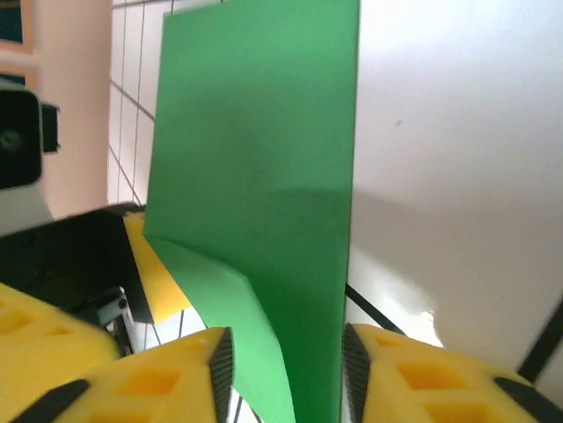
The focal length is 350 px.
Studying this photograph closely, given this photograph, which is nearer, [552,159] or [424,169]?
[552,159]

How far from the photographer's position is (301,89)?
13.3 cm

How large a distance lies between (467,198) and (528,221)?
1.4 cm

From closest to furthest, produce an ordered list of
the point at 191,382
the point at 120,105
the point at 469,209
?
the point at 191,382
the point at 469,209
the point at 120,105

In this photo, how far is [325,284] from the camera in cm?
12.7

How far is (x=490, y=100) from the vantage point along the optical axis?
79 mm

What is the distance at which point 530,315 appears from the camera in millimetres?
74

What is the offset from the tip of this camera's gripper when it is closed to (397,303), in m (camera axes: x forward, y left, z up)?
(0.011, -0.033, 0.008)

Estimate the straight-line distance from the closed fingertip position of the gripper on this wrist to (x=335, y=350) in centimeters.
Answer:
3.9

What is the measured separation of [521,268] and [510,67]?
44 mm

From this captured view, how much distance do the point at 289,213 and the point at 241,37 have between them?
3.14 inches

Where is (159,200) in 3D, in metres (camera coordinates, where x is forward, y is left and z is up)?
(0.163, 0.057, 0.007)

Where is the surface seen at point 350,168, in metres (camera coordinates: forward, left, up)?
(0.117, -0.023, 0.016)

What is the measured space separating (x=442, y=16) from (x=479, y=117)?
2.9 cm

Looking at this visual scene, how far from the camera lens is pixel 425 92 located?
93 mm

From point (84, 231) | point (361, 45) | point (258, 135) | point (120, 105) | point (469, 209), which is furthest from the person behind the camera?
point (120, 105)

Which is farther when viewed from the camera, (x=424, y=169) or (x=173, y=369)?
(x=424, y=169)

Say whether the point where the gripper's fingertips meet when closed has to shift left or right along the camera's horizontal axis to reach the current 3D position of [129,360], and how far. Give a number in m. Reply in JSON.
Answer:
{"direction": "left", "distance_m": 0.033}

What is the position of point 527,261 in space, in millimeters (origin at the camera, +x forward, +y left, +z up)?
(75, -53, -10)

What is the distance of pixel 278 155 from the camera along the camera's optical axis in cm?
14.0

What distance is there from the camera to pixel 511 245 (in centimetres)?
7.7

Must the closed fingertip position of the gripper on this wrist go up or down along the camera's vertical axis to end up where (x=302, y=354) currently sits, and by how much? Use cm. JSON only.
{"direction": "down", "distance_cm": 1.9}

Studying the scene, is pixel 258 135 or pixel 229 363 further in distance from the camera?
pixel 258 135

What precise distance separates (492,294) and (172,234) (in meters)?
0.127

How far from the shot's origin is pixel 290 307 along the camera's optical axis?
13.6cm

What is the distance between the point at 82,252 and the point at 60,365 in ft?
0.303

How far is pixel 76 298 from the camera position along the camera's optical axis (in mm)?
166
